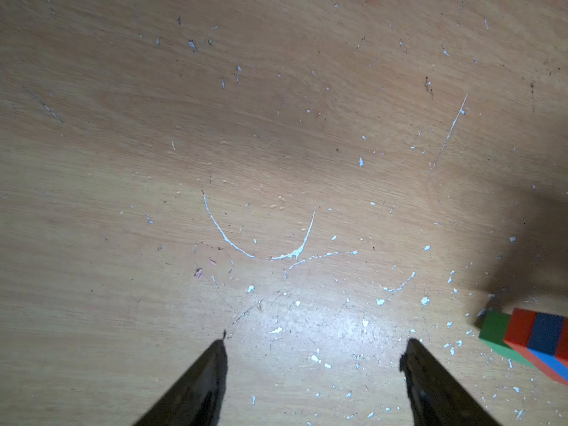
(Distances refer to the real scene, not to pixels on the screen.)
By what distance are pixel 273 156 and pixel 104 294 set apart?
0.18 m

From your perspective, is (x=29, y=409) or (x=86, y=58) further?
(x=29, y=409)

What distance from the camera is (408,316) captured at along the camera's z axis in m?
0.24

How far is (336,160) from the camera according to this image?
0.710ft

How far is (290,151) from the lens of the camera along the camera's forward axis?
8.40 inches

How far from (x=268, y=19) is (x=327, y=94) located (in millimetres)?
73

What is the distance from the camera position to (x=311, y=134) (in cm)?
21.3

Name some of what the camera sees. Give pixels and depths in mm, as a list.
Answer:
- curved white scratch [226,238]: 217 mm
- toy block [558,351]: 165 mm

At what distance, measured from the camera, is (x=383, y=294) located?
0.23 m

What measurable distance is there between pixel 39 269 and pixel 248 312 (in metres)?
0.17

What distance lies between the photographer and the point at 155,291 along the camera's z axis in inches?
8.59

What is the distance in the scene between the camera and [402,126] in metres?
0.22

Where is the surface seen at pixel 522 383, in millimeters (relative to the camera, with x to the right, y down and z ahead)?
(287, 193, 254)

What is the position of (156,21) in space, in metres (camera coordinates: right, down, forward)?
(-0.097, -0.138, 0.198)

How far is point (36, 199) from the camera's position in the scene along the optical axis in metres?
0.21

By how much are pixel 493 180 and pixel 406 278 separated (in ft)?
0.44

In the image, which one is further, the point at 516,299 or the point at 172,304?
the point at 516,299

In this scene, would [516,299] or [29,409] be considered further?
[516,299]
